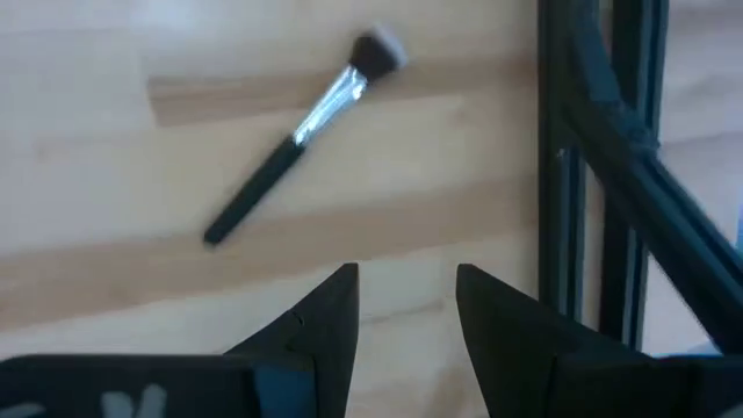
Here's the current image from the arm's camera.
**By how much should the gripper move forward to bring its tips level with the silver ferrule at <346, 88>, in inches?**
4.3 inches

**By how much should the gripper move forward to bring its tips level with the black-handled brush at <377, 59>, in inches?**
4.5 inches

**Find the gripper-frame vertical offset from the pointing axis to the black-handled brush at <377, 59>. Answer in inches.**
2.4 inches up

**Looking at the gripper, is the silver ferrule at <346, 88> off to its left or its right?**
left

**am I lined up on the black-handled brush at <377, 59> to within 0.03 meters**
no

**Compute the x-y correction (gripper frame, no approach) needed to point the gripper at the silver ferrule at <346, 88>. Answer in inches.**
1.0 inches left, 1.8 inches up

